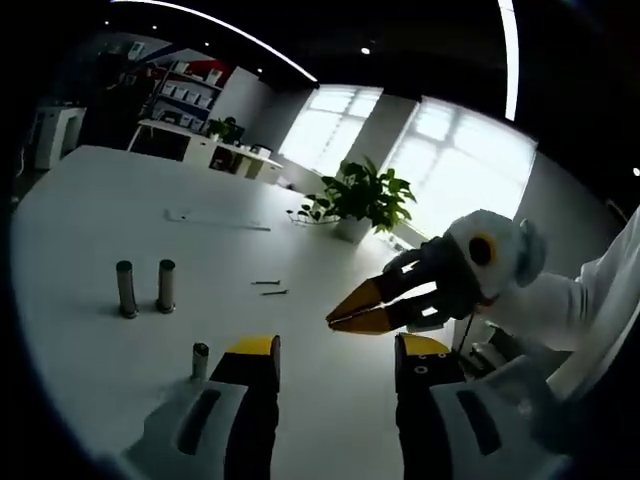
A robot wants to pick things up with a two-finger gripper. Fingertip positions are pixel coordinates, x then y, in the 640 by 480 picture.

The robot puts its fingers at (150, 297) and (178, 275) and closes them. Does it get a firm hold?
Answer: Yes

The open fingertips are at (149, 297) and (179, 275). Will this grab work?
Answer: Yes

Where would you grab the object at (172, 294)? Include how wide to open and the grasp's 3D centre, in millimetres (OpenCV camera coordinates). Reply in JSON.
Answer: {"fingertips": [[149, 283], [182, 288]], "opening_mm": 42, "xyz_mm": [-186, 47, 179]}

